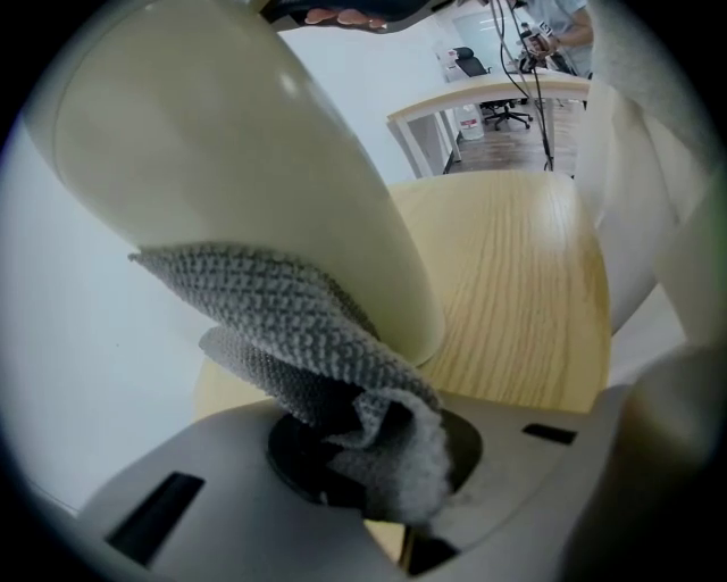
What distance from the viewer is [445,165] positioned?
4.118 ft

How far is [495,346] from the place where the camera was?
0.08m

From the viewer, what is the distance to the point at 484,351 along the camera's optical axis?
0.08 metres

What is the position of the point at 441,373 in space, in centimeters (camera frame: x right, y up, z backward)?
(4.2, -4.7, -8.5)

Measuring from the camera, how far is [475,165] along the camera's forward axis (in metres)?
1.24

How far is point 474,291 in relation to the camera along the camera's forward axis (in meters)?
0.10

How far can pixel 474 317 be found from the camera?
9.1 cm

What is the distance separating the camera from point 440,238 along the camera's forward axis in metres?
0.13

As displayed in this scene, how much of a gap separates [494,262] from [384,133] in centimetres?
95.8

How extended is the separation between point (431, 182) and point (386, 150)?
76.1 centimetres

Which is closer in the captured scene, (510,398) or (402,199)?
(510,398)

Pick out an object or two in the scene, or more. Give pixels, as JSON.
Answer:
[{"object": "drink container", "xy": [228, 147]}, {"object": "cloth", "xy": [283, 314]}]

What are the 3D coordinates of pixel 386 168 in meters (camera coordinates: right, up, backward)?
(0.101, 0.593, -0.731)

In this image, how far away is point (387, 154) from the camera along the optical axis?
2.346 feet

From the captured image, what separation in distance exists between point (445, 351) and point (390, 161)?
0.94m

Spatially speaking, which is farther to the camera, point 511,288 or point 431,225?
point 431,225

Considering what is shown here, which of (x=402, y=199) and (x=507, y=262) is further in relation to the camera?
(x=402, y=199)

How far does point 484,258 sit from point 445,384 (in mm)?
85
